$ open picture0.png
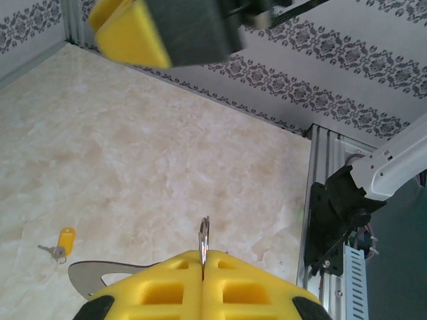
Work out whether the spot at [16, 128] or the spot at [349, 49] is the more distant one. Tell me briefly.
Farther: the spot at [349, 49]
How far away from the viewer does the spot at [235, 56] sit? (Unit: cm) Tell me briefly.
The depth is 73.6 cm.
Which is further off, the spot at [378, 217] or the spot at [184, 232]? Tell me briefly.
I'd go with the spot at [378, 217].
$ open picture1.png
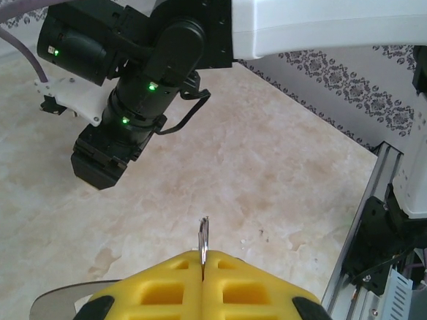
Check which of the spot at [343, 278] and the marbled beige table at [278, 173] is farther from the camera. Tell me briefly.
Farther: the marbled beige table at [278, 173]
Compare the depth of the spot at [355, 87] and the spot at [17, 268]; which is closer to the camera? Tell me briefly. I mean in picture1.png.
The spot at [17, 268] is closest.
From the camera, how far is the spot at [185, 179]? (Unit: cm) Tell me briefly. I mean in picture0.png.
Approximately 57.6 cm.
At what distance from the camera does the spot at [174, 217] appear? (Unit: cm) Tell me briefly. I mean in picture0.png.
The depth is 51.8 cm.
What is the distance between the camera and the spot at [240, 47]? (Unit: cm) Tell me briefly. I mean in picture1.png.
Looks like 21.9 cm.
